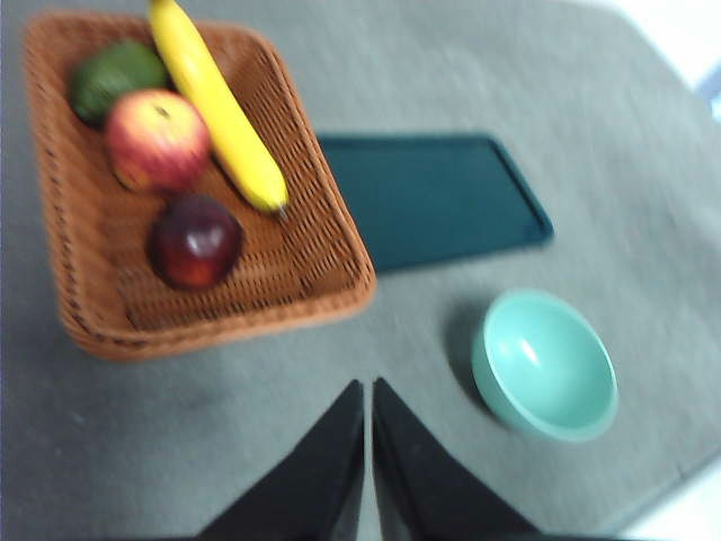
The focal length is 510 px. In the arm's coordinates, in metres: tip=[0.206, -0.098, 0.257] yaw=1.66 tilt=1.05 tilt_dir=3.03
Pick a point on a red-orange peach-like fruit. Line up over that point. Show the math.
Red-orange peach-like fruit: at (159, 136)
Spot straight below the gripper: below the image
Offset right in the image ≈ -0.101 m
Offset up in the image ≈ 0.235 m
Image right, in the arm's axes = (cos(yaw), sin(yaw)) = (cos(1.66), sin(1.66)) = (-0.089, 0.996)
Image up, in the arm's axes = (-sin(yaw), cos(yaw)) = (-0.996, -0.089)
Move = offset right × image right + offset up × image up = -0.101 × (-0.089, 0.996) + 0.235 × (-0.996, -0.089) = (-0.225, -0.122) m
New position = tip + move = (0.206, -0.098) + (-0.225, -0.122) = (-0.019, -0.220) m
Distance to move = √((-0.225)² + (-0.122)²) = 0.256 m
Lined up already (within 0.02 m)? 0.256 ≥ 0.02, so no
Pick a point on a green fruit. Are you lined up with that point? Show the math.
Green fruit: at (116, 78)
Spot straight below the gripper: below the image
Offset right in the image ≈ -0.144 m
Offset up in the image ≈ 0.294 m
Image right, in the arm's axes = (cos(yaw), sin(yaw)) = (cos(1.66), sin(1.66)) = (-0.089, 0.996)
Image up, in the arm's axes = (-sin(yaw), cos(yaw)) = (-0.996, -0.089)
Move = offset right × image right + offset up × image up = -0.144 × (-0.089, 0.996) + 0.294 × (-0.996, -0.089) = (-0.280, -0.170) m
New position = tip + move = (0.206, -0.098) + (-0.280, -0.170) = (-0.074, -0.268) m
Distance to move = √((-0.280)² + (-0.170)²) = 0.328 m
Lined up (within 0.02 m)? 0.328 ≥ 0.02, so no
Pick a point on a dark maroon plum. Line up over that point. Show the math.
Dark maroon plum: at (195, 240)
Spot straight below the gripper: below the image
Offset right in the image ≈ -0.063 m
Offset up in the image ≈ 0.165 m
Image right, in the arm's axes = (cos(yaw), sin(yaw)) = (cos(1.66), sin(1.66)) = (-0.089, 0.996)
Image up, in the arm's axes = (-sin(yaw), cos(yaw)) = (-0.996, -0.089)
Move = offset right × image right + offset up × image up = -0.063 × (-0.089, 0.996) + 0.165 × (-0.996, -0.089) = (-0.159, -0.077) m
New position = tip + move = (0.206, -0.098) + (-0.159, -0.077) = (0.047, -0.175) m
Distance to move = √((-0.159)² + (-0.077)²) = 0.177 m
Lined up already (within 0.02 m)? 0.177 ≥ 0.02, so no
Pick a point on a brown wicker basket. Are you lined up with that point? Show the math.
Brown wicker basket: at (326, 224)
Spot straight below the gripper: below the image
Offset right in the image ≈ 0.025 m
Offset up in the image ≈ 0.221 m
Image right, in the arm's axes = (cos(yaw), sin(yaw)) = (cos(1.66), sin(1.66)) = (-0.089, 0.996)
Image up, in the arm's axes = (-sin(yaw), cos(yaw)) = (-0.996, -0.089)
Move = offset right × image right + offset up × image up = 0.025 × (-0.089, 0.996) + 0.221 × (-0.996, -0.089) = (-0.222, 0.005) m
New position = tip + move = (0.206, -0.098) + (-0.222, 0.005) = (-0.016, -0.093) m
Distance to move = √((-0.222)² + 0.005²) = 0.222 m
Lined up (within 0.02 m)? 0.222 ≥ 0.02, so no
